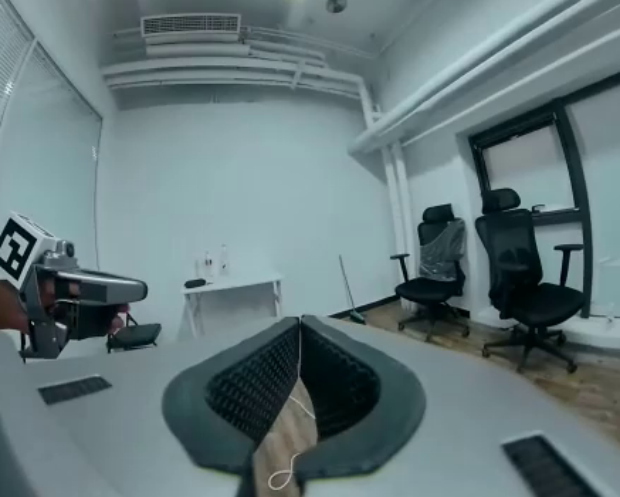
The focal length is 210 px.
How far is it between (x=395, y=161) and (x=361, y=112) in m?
1.01

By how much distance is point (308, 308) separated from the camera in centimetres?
248.1

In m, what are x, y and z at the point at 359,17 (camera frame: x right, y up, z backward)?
(0.618, 2.604, -1.591)

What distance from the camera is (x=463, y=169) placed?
1.75 metres

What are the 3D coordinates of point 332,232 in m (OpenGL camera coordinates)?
(0.272, 0.191, -2.554)

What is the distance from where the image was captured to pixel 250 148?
85.52 inches

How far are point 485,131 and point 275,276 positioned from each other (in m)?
2.49

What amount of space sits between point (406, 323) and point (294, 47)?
3169mm

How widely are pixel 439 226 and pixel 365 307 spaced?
4.404 ft

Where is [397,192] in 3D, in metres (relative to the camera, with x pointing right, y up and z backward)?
(1.062, 0.647, -2.412)

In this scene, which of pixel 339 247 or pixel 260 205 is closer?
pixel 260 205

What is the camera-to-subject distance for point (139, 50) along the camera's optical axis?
129.6 cm

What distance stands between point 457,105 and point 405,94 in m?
0.64

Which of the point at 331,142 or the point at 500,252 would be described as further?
the point at 331,142

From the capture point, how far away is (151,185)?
72.14 inches

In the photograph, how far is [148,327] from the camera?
165.3 centimetres

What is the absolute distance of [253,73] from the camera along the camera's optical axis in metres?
1.77

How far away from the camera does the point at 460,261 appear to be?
6.510ft

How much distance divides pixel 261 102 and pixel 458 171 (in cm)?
235.1

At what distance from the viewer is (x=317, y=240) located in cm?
248.4

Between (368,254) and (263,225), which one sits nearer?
(263,225)
